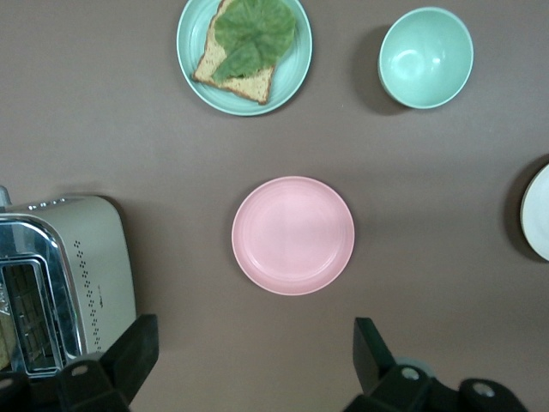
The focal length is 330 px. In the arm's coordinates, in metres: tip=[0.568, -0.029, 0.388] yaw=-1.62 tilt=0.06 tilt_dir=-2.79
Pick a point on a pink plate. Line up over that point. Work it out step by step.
Pink plate: at (292, 234)
Where the gripper would land: (265, 213)
Gap right in the picture: about 0.044 m
Gap up in the picture: about -0.038 m
Picture right, in the arm's axes = (cos(yaw), sin(yaw)) = (cos(-1.62), sin(-1.62)) = (-0.049, -0.999)
Picture up, in the arm's axes = (-sin(yaw), cos(yaw)) = (0.999, -0.049)
Move = gap right * picture right + gap up * picture up = 0.044 * (-0.049, -0.999) + (-0.038) * (0.999, -0.049) = (-0.040, -0.042) m
Target = tip + move = (0.568, -0.029) + (-0.040, -0.042) = (0.528, -0.071) m
Length of the move = sqrt((-0.040)^2 + (-0.042)^2) = 0.058 m
Lined up already (within 0.02 m)? 0.058 >= 0.02, so no
